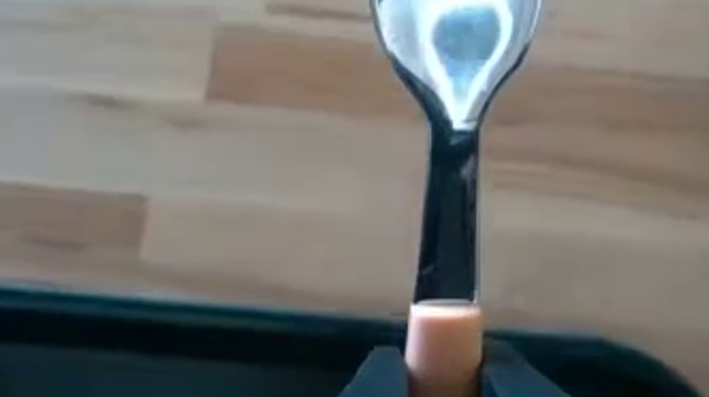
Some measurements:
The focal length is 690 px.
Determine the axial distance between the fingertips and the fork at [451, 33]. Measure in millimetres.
around 17mm
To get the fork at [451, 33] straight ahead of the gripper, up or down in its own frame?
up
